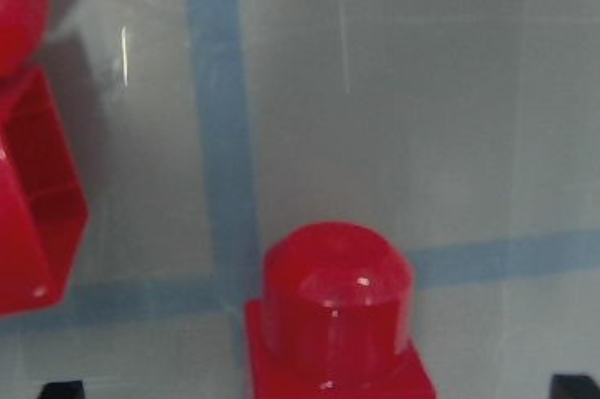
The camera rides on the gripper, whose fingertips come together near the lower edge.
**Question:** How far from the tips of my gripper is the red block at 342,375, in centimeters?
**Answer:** 3.2

